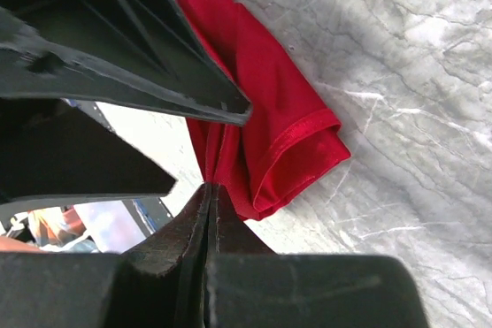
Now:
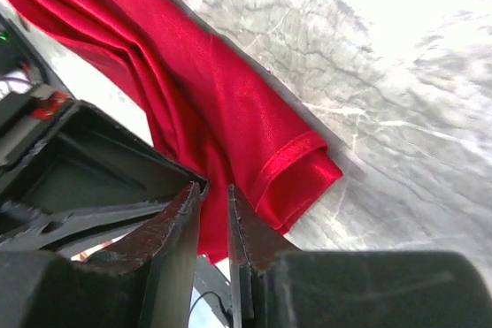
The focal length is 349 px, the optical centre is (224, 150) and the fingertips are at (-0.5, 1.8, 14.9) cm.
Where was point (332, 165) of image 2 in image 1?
[340, 146]
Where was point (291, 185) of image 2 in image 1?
[296, 161]
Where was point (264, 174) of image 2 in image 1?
[272, 149]
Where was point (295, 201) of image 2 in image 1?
[297, 178]
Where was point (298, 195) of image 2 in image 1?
[301, 173]
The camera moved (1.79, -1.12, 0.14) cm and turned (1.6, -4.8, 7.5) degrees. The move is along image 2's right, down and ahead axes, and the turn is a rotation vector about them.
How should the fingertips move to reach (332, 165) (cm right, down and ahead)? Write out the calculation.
Match in image 1: (340, 146)
Lens distortion: small
Without the rotation = (340, 146) rotated by (-1.6, 4.8, -7.5) degrees = (372, 138)
Disparity in x = 372 − 332 = 40 px
Pixels from centre = 372 − 224 = 148 px
Depth = (focal length × move right − pixels from centre × move ahead) ÷ disparity = (349 × 1.79 − 148 × 0.14) ÷ 40 = (624.71 − 20.72) ÷ 40 = 603.99 ÷ 40 = 15.1 cm
Right of the camera = (x − centre x) × depth ÷ focal length = (332 − 224) × 15.1 ÷ 349 = 4.7 cm
Down from the camera = (y − centre y) × depth ÷ focal length = (165 − 150) × 15.1 ÷ 349 = 0.6 cm
Offset = (right, down, depth) − fingertips = (4.7, 0.6, 15.1) − (-0.5, 1.8, 14.9) = (5.2, -1.2, 0.2) cm
Between the fingers? no
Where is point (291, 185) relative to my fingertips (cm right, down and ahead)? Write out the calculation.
Match in image 1: (296, 161)
Lens distortion: small
Without the rotation = (296, 161) rotated by (-1.6, 4.8, -7.5) degrees = (329, 159)
Disparity in x = 329 − 291 = 38 px
Pixels from centre = 329 − 224 = 105 px
Depth = (focal length × move right − pixels from centre × move ahead) ÷ disparity = (349 × 1.79 − 105 × 0.14) ÷ 38 = (624.71 − 14.7) ÷ 38 = 610.01 ÷ 38 = 16.1 cm
Right of the camera = (x − centre x) × depth ÷ focal length = (291 − 224) × 16.1 ÷ 349 = 3.1 cm
Down from the camera = (y − centre y) × depth ÷ focal length = (185 − 150) × 16.1 ÷ 349 = 1.6 cm
Offset = (right, down, depth) − fingertips = (3.1, 1.6, 16.1) − (-0.5, 1.8, 14.9) = (3.6, -0.2, 1.2) cm
Between the fingers? maybe
